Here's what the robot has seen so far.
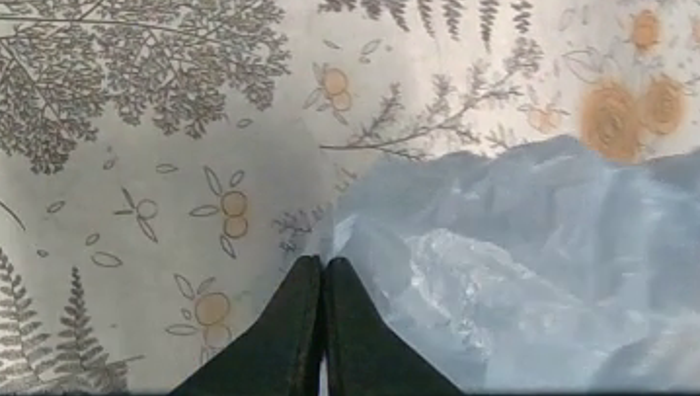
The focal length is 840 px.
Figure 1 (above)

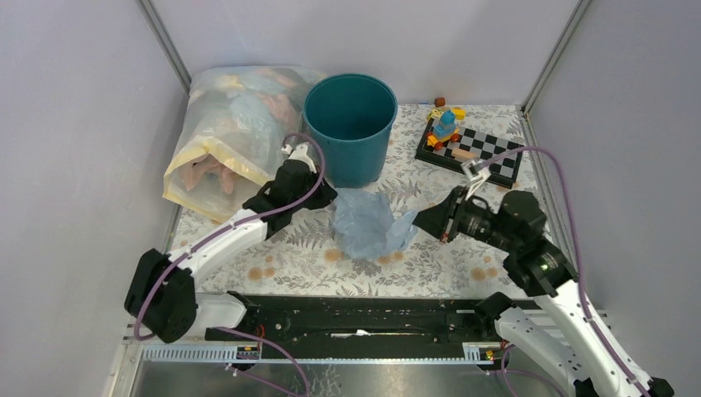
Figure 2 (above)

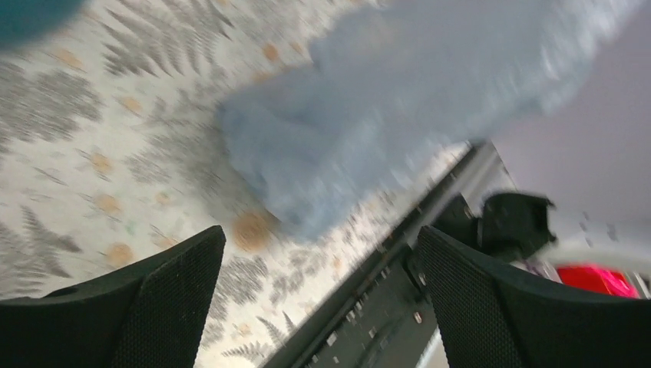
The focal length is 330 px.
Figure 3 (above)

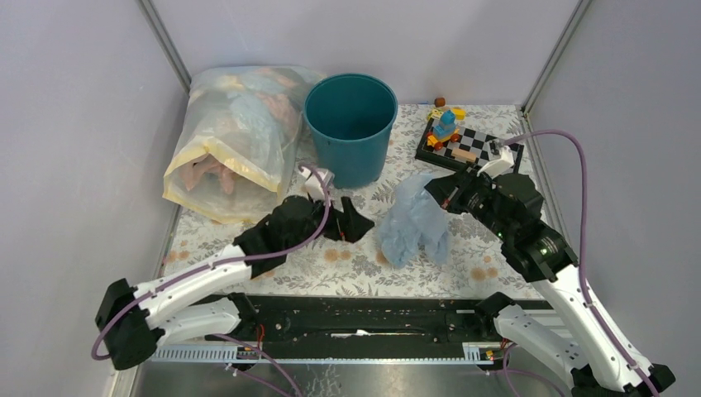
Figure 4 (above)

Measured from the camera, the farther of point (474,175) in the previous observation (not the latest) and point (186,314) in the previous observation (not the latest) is point (474,175) in the previous observation (not the latest).
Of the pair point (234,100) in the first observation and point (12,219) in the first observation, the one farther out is point (234,100) in the first observation.
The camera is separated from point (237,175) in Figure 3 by 0.342 metres.
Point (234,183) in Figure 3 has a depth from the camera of 0.337 metres.
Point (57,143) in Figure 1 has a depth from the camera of 0.260 metres.
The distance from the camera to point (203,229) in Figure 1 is 0.287 metres.
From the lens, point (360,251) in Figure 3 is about 0.413 metres away.
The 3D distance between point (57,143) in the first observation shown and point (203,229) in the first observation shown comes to 0.057 metres.
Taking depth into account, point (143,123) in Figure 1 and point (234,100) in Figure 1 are 0.034 metres apart.
